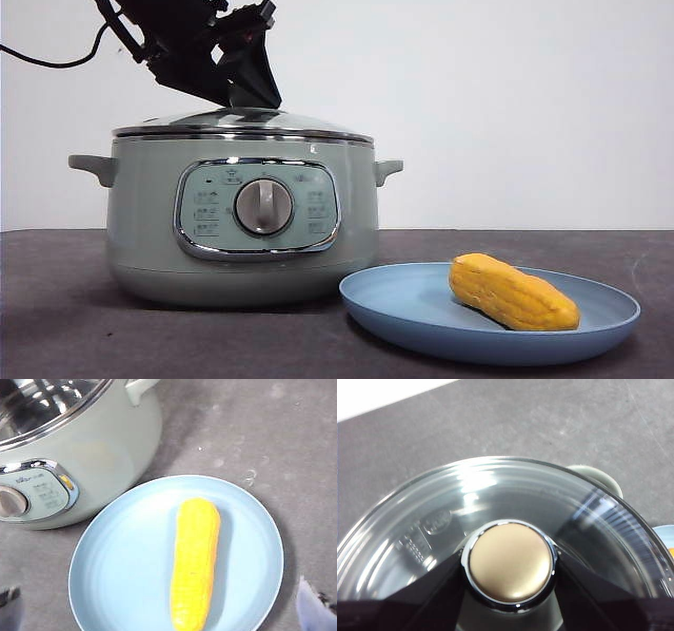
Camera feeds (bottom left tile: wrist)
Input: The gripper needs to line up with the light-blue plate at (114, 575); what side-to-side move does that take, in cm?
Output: 4.9 to the left
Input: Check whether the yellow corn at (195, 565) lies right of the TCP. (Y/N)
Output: Y
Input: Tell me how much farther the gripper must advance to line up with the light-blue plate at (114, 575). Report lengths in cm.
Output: 23.1
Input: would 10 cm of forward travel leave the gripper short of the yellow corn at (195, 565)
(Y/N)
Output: Y
